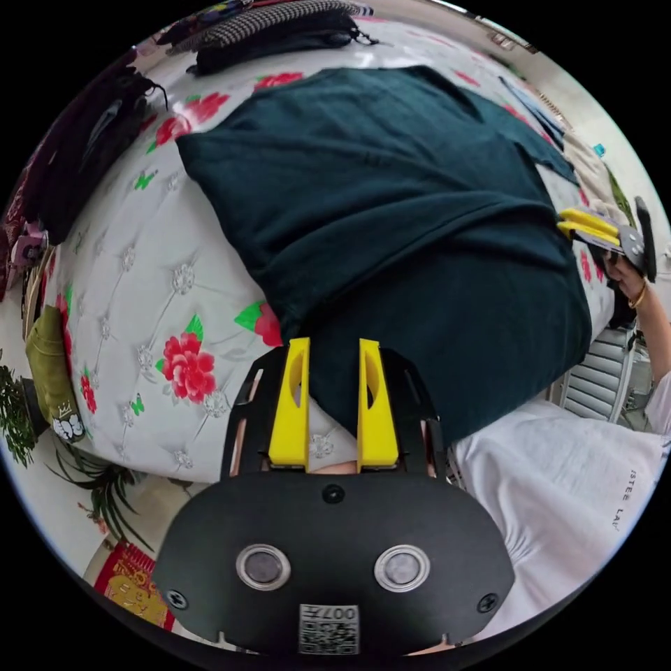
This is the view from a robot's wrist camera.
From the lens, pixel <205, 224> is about 0.19 m away.
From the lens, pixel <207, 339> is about 0.21 m away.
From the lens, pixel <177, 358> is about 0.21 m away.
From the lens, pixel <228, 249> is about 0.20 m away.
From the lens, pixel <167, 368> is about 0.21 m away.
